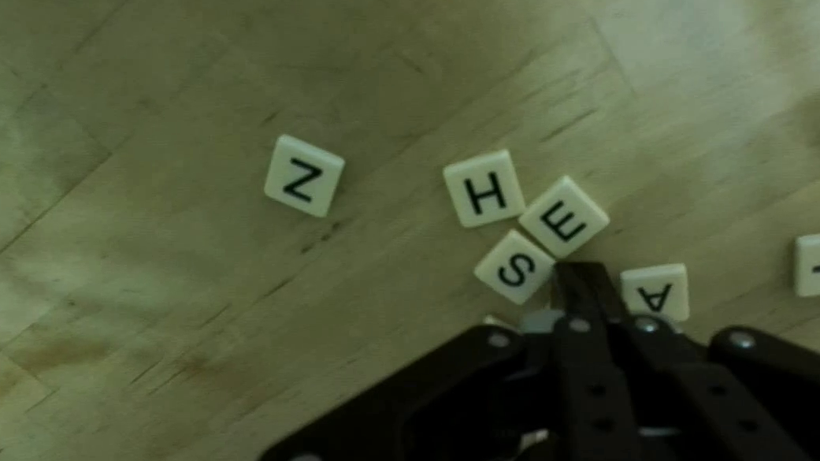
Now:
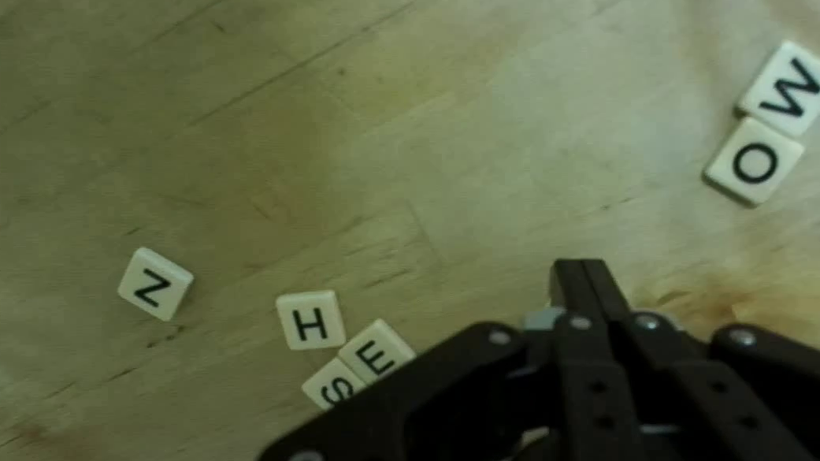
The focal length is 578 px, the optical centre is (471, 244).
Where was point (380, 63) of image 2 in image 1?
out of view
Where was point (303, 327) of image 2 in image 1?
[477, 198]
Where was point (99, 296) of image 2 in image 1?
[244, 201]
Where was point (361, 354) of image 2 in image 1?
[547, 219]
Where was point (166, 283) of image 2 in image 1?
[317, 171]
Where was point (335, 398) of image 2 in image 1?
[514, 278]
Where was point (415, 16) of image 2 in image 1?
out of view
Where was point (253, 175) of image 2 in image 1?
[401, 20]
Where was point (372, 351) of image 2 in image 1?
[560, 214]
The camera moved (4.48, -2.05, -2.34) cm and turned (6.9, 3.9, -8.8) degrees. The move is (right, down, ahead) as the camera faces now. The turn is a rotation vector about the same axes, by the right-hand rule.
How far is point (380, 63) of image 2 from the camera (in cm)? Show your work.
In image 1: out of view, so can't triangulate
Estimated depth ≈ 15.6 cm
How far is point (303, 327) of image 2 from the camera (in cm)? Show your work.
In image 1: (477, 198)
Lens distortion: small
Corrected for the turn = (477, 198) rotated by (-6.9, -3.9, 8.8) degrees = (439, 266)
Shift in x = 439 − 303 = 136 px
Pixels from centre = 439 − 471 = -32 px
Depth = (focal length × move right − pixels from centre × move ahead) ÷ shift = (578 × 4.48 − (-32) × (-2.34)) ÷ 136 = (2589.44 − 74.88) ÷ 136 = 2514.56 ÷ 136 = 18.5 cm
